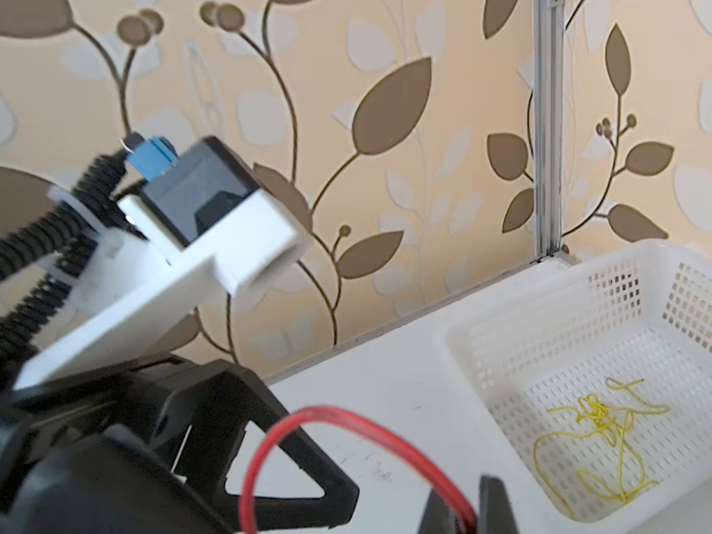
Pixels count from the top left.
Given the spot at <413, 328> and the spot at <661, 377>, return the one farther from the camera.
The spot at <413, 328>
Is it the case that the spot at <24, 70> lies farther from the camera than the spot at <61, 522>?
Yes
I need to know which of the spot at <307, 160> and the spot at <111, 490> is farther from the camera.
The spot at <307, 160>
